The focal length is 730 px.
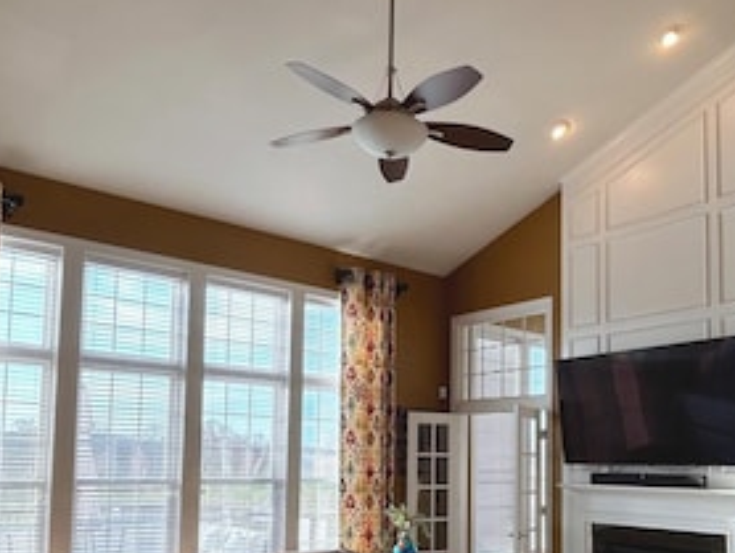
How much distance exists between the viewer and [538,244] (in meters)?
6.77

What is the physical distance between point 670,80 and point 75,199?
4.43 m

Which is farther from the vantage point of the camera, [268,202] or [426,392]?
[426,392]

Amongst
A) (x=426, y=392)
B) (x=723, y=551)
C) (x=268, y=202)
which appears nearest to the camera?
(x=723, y=551)

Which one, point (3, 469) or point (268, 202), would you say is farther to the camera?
point (268, 202)

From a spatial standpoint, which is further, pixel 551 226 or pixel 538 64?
pixel 551 226

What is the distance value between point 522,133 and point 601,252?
3.85ft

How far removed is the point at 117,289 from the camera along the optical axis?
565cm

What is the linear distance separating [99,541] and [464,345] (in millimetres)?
3833

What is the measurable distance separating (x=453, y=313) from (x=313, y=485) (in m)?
2.33

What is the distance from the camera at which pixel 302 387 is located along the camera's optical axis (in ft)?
21.0

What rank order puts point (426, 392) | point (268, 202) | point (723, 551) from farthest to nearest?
point (426, 392) → point (268, 202) → point (723, 551)

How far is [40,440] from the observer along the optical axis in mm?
5087

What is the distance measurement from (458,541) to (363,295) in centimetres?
250

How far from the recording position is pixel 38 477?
5.00 meters

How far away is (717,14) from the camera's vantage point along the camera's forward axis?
5.17 metres

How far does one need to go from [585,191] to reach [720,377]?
6.96ft

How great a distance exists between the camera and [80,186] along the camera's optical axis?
5.62m

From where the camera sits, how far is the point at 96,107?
4.97 metres

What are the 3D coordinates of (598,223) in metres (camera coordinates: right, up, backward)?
(1.95, 0.39, -6.19)

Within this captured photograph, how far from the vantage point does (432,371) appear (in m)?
7.31

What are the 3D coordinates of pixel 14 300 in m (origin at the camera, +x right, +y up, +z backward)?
(-2.38, -0.22, -5.22)

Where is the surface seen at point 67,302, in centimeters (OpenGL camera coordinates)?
(-208, -24, -536)
